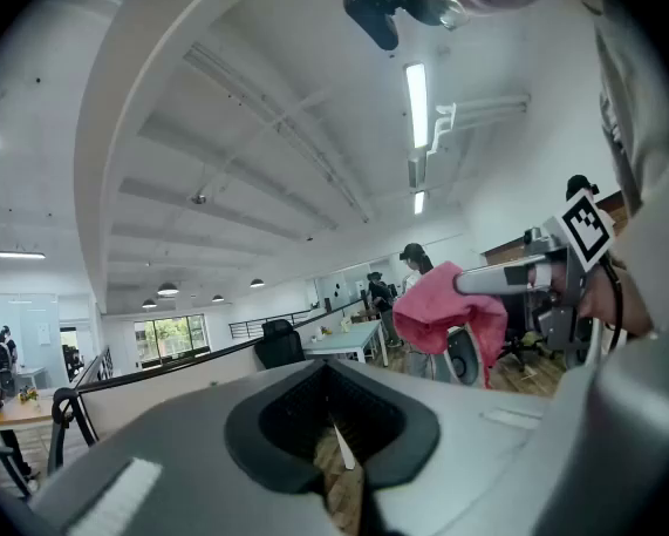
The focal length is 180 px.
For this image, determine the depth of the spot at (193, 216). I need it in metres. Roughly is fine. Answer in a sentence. It's about 3.3m away.
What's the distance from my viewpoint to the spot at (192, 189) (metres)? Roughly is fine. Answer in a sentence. The spot at (192, 189) sits about 2.6m away.
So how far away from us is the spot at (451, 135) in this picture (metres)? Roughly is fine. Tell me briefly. Somewhere near 2.3m.
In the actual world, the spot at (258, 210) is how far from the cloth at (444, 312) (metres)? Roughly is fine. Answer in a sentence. I'd say 4.7m.
